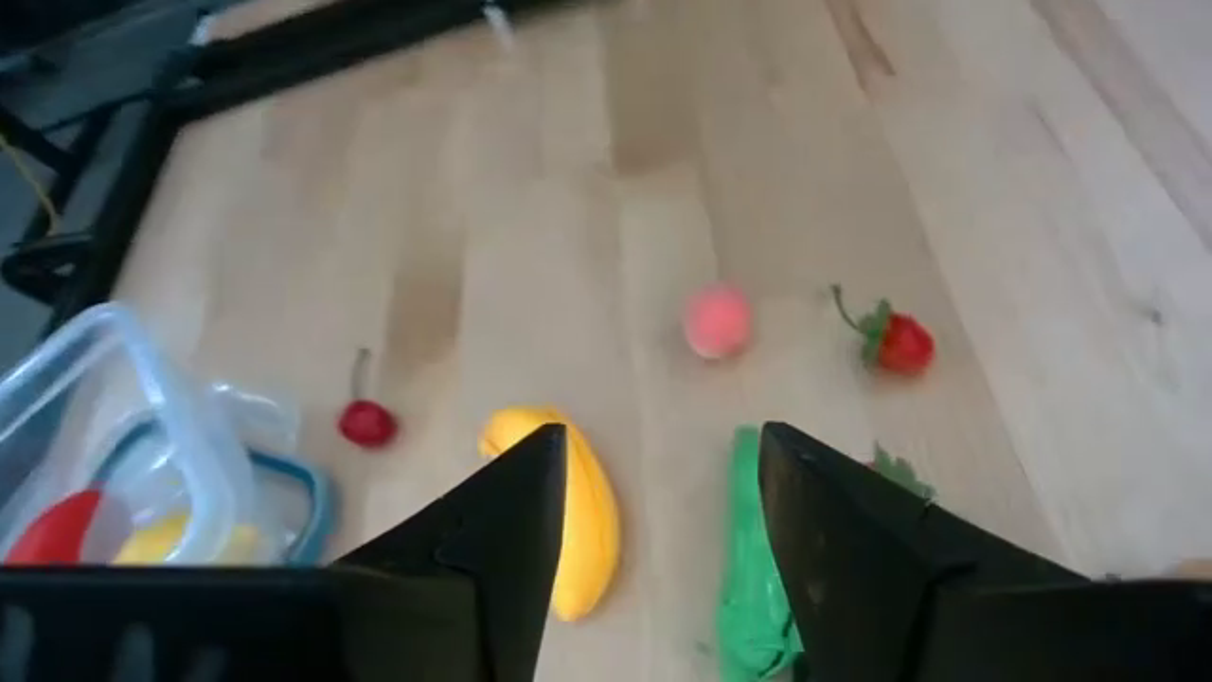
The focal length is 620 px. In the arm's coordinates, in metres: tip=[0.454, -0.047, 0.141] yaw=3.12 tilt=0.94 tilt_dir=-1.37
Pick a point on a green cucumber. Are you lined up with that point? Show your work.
Green cucumber: pixel (750, 567)
Where the gripper would land if lowered vertically: (748, 586)
Error right in the picture ≈ 0.001 m
Error up in the picture ≈ 0.006 m
Picture right, in the arm's axes = (cos(yaw), sin(yaw)) = (cos(3.12), sin(3.12)) = (-1.000, 0.022)
Picture up, in the arm's axes = (-sin(yaw), cos(yaw)) = (-0.022, -1.000)
Move = error right × picture right + error up × picture up = 0.001 × (-1.000, 0.022) + 0.006 × (-0.022, -1.000) = (-0.001, -0.006) m
New position = tip + move = (0.454, -0.047) + (-0.001, -0.006) = (0.453, -0.053) m
Distance to move = √((-0.001)² + (-0.006)²) = 0.006 m
Lined up (within 0.02 m)? 0.006 < 0.02, so yes
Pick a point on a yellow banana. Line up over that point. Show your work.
Yellow banana: pixel (582, 531)
Where the gripper would land if lowered vertically: (748, 586)
Error right in the picture ≈ -0.060 m
Error up in the picture ≈ 0.023 m
Picture right, in the arm's axes = (cos(yaw), sin(yaw)) = (cos(3.12), sin(3.12)) = (-1.000, 0.022)
Picture up, in the arm's axes = (-sin(yaw), cos(yaw)) = (-0.022, -1.000)
Move = error right × picture right + error up × picture up = -0.060 × (-1.000, 0.022) + 0.023 × (-0.022, -1.000) = (0.059, -0.024) m
New position = tip + move = (0.454, -0.047) + (0.059, -0.024) = (0.513, -0.071) m
Distance to move = √(0.059² + (-0.024)²) = 0.064 m
Lined up before the move (within 0.02 m)? 0.064 ≥ 0.02, so no
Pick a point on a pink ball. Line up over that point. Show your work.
Pink ball: pixel (716, 324)
Where the gripper would land if lowered vertically: (748, 586)
Error right in the picture ≈ -0.001 m
Error up in the picture ≈ 0.107 m
Picture right, in the arm's axes = (cos(yaw), sin(yaw)) = (cos(3.12), sin(3.12)) = (-1.000, 0.022)
Picture up, in the arm's axes = (-sin(yaw), cos(yaw)) = (-0.022, -1.000)
Move = error right × picture right + error up × picture up = -0.001 × (-1.000, 0.022) + 0.107 × (-0.022, -1.000) = (-0.001, -0.107) m
New position = tip + move = (0.454, -0.047) + (-0.001, -0.107) = (0.453, -0.154) m
Distance to move = √((-0.001)² + (-0.107)²) = 0.107 m
Lined up before the move (within 0.02 m)? 0.107 ≥ 0.02, so no
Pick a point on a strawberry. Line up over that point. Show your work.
Strawberry: pixel (902, 341)
Where the gripper would land if lowered vertically: (748, 586)
Error right in the picture ≈ 0.070 m
Error up in the picture ≈ 0.088 m
Picture right, in the arm's axes = (cos(yaw), sin(yaw)) = (cos(3.12), sin(3.12)) = (-1.000, 0.022)
Picture up, in the arm's axes = (-sin(yaw), cos(yaw)) = (-0.022, -1.000)
Move = error right × picture right + error up × picture up = 0.070 × (-1.000, 0.022) + 0.088 × (-0.022, -1.000) = (-0.072, -0.086) m
New position = tip + move = (0.454, -0.047) + (-0.072, -0.086) = (0.382, -0.133) m
Distance to move = √((-0.072)² + (-0.086)²) = 0.112 m
Lined up before the move (within 0.02 m)? 0.112 ≥ 0.02, so no
